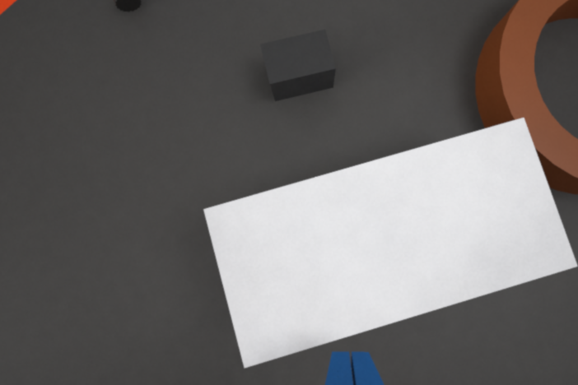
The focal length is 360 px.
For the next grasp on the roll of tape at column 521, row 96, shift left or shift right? right
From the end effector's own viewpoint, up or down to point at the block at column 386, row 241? up
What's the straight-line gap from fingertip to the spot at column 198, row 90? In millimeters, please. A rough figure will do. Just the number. 142
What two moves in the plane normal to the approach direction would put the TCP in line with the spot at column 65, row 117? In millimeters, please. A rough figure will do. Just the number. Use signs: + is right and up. [-132, 54]
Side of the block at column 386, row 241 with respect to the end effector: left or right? right
